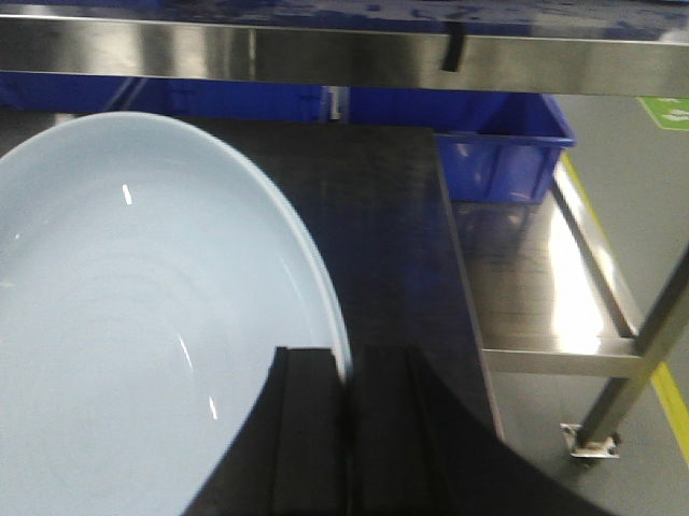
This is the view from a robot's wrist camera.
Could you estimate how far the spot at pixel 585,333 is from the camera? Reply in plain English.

I'd estimate 37.2 inches.

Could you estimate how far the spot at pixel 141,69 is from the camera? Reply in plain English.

I'd estimate 22.2 inches.

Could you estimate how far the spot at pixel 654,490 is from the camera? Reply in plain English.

I'd estimate 43.8 inches.

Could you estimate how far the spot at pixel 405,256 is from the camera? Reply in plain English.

I'd estimate 17.2 inches.

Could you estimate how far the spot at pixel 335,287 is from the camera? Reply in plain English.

I'd estimate 16.0 inches.

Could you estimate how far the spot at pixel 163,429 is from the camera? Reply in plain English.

I'd estimate 6.3 inches.

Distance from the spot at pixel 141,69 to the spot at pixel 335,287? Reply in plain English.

My estimate is 13.3 inches.

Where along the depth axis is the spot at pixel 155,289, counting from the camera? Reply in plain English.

Approximately 6.7 inches.

